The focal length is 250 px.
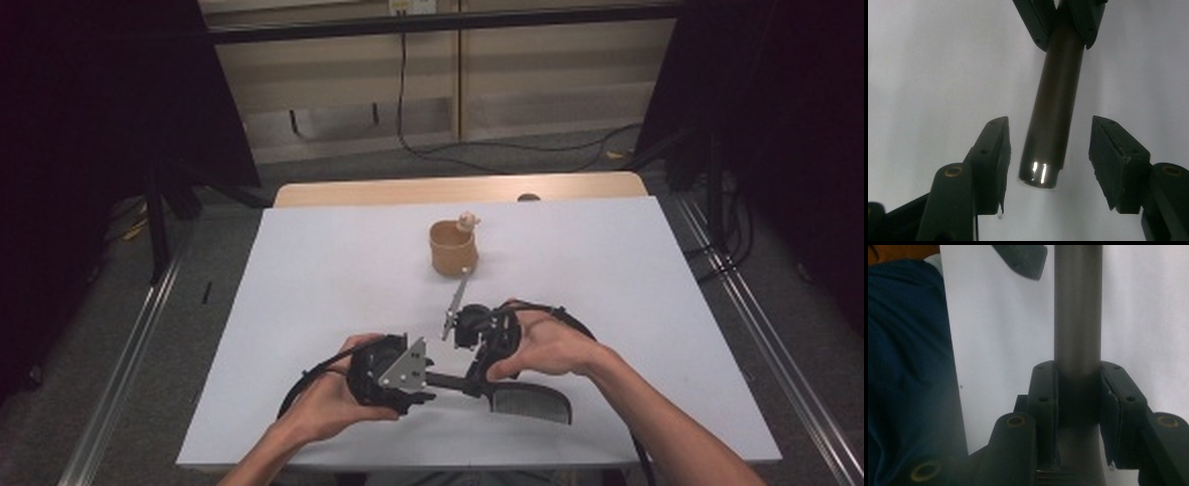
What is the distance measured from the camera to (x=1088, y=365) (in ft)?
0.272

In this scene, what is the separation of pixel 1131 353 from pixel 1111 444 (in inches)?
2.82

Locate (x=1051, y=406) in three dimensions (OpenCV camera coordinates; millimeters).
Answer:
(7, 12, 72)

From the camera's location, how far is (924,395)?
0.826ft

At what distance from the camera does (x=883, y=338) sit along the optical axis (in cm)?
24.9

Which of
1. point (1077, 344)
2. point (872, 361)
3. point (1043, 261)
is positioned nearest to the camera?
point (1077, 344)

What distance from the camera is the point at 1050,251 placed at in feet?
0.486

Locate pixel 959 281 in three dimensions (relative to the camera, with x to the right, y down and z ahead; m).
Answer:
(-0.046, -0.057, 0.172)

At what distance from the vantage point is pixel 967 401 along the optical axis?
0.174m

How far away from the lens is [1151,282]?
12.7 cm

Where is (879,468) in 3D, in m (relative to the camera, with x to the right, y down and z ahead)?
(-0.137, 0.096, 0.244)

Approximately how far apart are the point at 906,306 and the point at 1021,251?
207mm

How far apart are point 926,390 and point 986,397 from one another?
0.110 metres

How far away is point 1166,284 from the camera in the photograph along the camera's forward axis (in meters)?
0.125

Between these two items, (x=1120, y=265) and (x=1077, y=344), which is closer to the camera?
(x=1077, y=344)

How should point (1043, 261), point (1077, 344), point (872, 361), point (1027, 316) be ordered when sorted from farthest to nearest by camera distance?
point (872, 361) > point (1027, 316) > point (1043, 261) > point (1077, 344)

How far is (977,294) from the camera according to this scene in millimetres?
168

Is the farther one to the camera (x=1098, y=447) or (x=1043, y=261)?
(x=1043, y=261)

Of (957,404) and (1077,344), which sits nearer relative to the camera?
(1077,344)

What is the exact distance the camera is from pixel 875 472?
247 millimetres

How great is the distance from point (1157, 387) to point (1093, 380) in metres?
0.064

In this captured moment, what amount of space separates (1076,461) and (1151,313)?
8.9 cm

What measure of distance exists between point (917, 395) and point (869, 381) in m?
0.041
